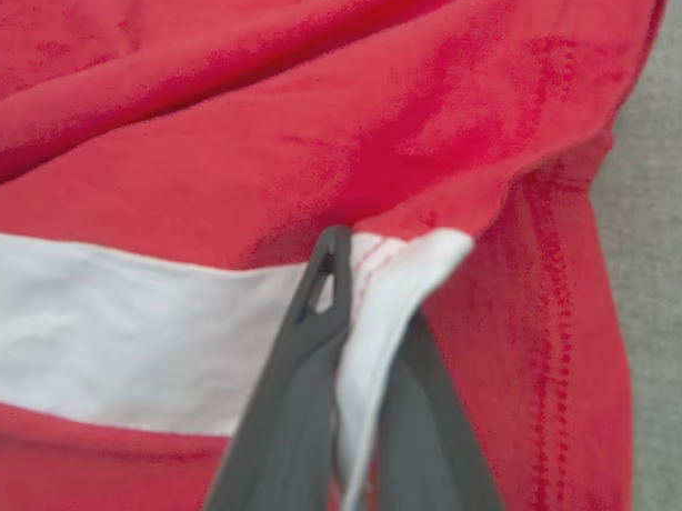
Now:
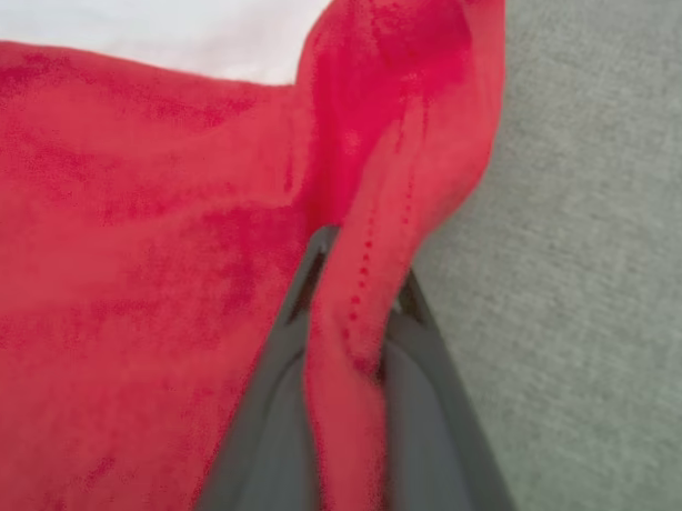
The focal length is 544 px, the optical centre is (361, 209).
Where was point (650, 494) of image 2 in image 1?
out of view
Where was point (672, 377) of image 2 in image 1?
out of view
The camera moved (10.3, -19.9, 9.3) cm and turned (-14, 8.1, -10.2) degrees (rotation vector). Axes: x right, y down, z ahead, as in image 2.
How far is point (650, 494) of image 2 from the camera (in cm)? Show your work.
Match in image 1: out of view, so can't triangulate
Depth: about 10.6 cm
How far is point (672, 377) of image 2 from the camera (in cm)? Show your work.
Match in image 1: out of view, so can't triangulate
Depth: about 12.0 cm
